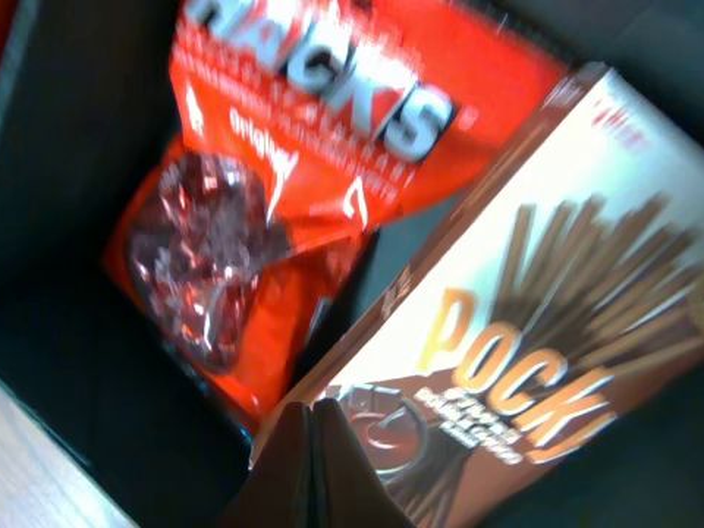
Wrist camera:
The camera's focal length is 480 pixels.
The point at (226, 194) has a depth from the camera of 155 mm.
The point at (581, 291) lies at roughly 129 mm from the camera.
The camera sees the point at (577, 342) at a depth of 132 mm.
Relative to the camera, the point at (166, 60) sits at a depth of 159 mm.
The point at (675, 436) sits 128 mm from the camera.
